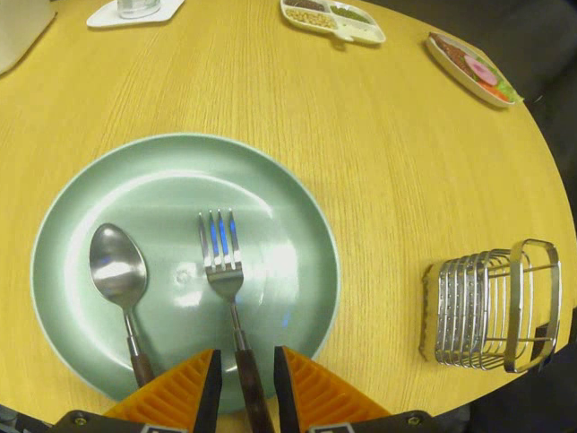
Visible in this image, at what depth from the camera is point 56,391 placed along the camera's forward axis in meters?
0.114

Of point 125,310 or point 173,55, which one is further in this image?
point 173,55

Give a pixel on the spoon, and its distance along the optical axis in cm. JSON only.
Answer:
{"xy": [118, 276], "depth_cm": 15.2}

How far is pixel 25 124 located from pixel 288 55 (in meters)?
0.309

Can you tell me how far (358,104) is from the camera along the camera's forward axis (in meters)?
0.289

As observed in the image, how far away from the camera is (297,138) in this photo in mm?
248

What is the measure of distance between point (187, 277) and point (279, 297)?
6.2 centimetres

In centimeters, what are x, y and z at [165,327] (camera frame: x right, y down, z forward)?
(-7.6, 8.0, 15.6)

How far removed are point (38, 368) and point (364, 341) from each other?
9.84 inches

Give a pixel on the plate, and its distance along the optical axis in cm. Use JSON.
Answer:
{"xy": [288, 201], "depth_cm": 20.1}

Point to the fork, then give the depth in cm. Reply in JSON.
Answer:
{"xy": [228, 281], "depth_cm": 17.5}

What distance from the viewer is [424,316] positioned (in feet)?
0.703

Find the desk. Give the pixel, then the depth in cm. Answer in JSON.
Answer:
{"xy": [388, 154], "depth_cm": 27.0}

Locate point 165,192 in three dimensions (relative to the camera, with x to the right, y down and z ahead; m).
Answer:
(-0.084, -0.020, 0.185)

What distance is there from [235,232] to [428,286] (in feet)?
0.568

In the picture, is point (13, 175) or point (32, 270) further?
point (13, 175)

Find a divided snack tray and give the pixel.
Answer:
(332,17)

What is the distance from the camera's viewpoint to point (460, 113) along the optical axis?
13.75 inches

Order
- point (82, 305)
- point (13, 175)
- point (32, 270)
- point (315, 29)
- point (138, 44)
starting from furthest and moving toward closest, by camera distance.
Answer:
point (315, 29)
point (138, 44)
point (13, 175)
point (82, 305)
point (32, 270)

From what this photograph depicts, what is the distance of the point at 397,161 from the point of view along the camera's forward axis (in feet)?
0.884

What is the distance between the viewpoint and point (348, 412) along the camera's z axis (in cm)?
8.0

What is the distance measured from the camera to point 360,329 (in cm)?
19.7

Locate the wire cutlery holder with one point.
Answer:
[492,307]
